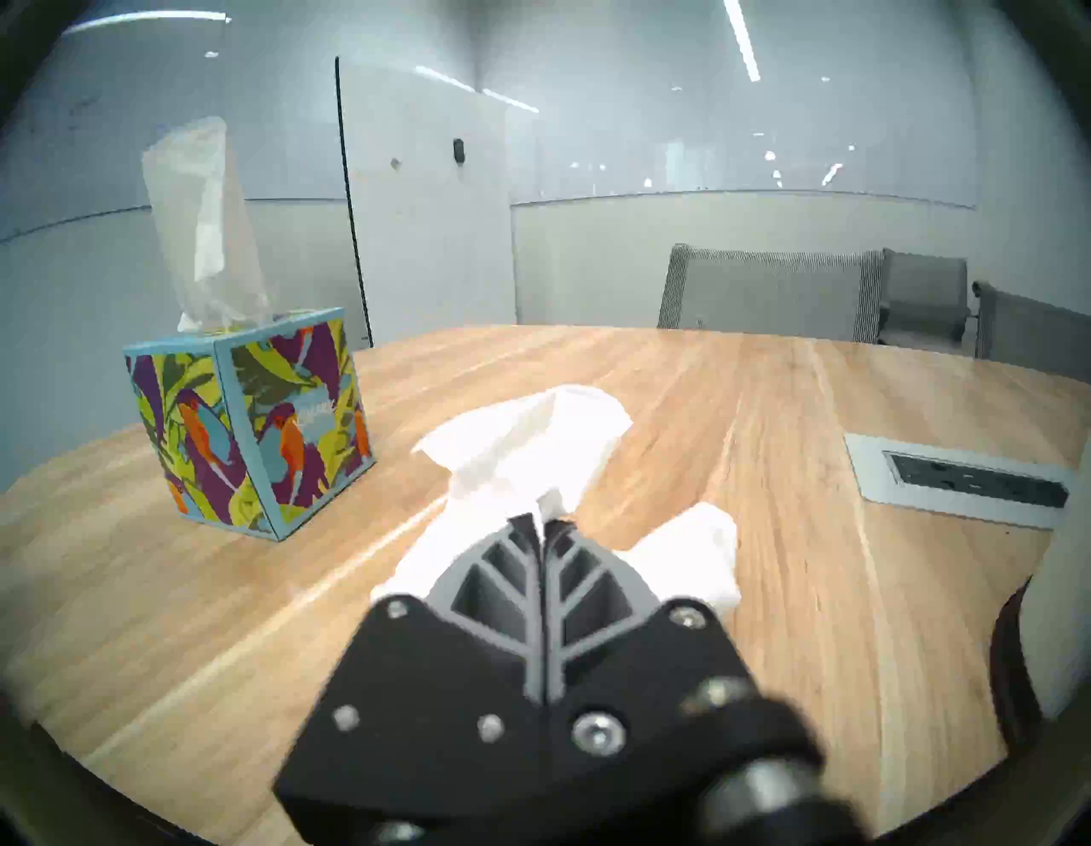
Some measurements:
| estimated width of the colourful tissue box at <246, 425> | 14.9 cm |
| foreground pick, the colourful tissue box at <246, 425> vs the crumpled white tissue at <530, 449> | the crumpled white tissue |
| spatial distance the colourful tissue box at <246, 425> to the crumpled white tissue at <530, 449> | 18.0 cm |
